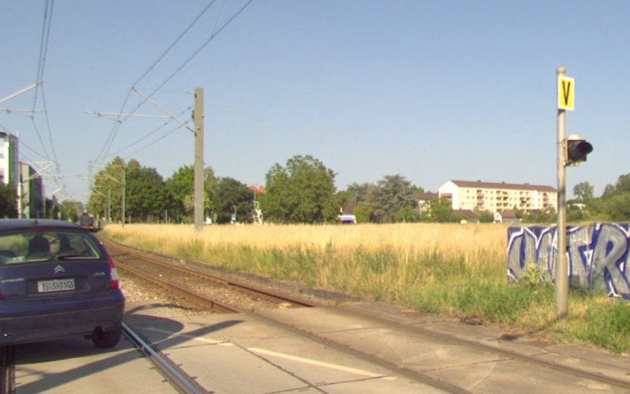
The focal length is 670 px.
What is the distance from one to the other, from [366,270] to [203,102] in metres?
19.3

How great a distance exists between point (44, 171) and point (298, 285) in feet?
184

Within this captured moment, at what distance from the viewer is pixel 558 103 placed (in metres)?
8.12

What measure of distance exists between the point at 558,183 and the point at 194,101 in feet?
80.1

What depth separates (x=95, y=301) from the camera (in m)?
6.53

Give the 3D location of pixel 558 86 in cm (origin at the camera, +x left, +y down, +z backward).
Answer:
(-307, -135, -811)

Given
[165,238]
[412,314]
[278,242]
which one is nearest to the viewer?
[412,314]

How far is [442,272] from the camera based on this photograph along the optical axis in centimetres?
1251

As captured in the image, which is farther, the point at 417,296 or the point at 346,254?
the point at 346,254

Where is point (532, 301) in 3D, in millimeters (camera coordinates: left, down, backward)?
(-3146, 1468, -9283)

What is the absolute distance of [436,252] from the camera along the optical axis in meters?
12.8

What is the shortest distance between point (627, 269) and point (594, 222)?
0.94 m

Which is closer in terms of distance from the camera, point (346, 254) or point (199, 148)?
point (346, 254)

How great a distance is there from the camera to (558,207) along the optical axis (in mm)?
8079

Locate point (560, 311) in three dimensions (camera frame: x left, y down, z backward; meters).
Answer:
(-3.09, 1.40, -8.03)

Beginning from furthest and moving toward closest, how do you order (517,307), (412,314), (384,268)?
(384,268), (412,314), (517,307)

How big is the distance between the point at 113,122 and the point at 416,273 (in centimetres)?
2058

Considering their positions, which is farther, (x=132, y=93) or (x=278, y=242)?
(x=132, y=93)

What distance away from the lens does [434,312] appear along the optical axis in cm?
1028

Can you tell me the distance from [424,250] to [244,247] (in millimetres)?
10297

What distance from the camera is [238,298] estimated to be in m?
15.5

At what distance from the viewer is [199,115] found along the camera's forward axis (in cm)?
3047

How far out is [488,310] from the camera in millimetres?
9051
